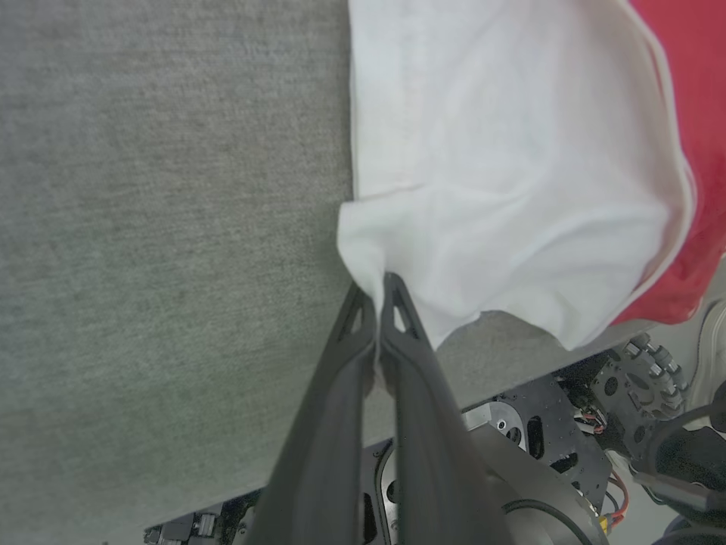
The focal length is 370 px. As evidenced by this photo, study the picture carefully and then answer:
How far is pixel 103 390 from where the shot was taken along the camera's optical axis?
0.095m

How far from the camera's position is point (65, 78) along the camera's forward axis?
0.074 metres

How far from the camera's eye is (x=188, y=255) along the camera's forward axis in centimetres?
9.3

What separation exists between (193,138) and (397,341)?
67mm

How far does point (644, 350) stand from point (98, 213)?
1.806 ft

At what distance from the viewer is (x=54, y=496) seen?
0.100 metres

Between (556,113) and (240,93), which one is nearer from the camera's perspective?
(240,93)

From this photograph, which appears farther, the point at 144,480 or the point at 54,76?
the point at 144,480

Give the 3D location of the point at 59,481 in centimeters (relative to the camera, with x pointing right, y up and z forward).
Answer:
(-8.4, -5.8, 9.9)

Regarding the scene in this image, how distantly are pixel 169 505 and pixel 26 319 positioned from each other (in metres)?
0.074

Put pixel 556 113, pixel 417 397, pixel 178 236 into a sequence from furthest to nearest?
pixel 556 113
pixel 178 236
pixel 417 397

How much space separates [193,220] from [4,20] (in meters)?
0.054

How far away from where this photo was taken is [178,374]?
10.1 centimetres

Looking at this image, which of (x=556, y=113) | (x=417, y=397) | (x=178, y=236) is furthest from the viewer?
(x=556, y=113)

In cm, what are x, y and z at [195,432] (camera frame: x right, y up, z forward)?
(-5.0, -4.7, 10.9)

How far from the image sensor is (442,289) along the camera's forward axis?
0.374ft

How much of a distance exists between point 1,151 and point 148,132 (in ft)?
0.096

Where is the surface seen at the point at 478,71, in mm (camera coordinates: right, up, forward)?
(33, 58, 103)

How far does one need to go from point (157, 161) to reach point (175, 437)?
78mm

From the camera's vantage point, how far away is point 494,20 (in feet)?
0.332

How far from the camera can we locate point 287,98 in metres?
0.091

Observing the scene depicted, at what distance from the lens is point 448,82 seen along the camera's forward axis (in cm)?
10.2

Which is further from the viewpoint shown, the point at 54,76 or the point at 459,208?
the point at 459,208
